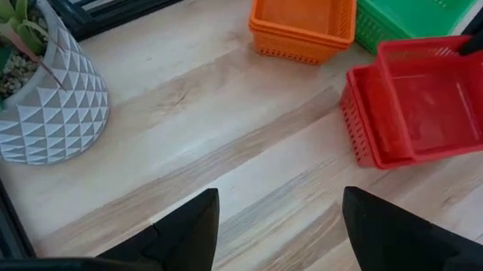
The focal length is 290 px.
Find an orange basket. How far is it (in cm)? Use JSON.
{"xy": [302, 17], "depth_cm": 38.3}
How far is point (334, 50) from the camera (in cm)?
32.5
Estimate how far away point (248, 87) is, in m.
0.357
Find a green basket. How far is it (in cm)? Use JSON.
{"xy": [405, 11], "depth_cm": 42.3}
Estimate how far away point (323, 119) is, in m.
0.359
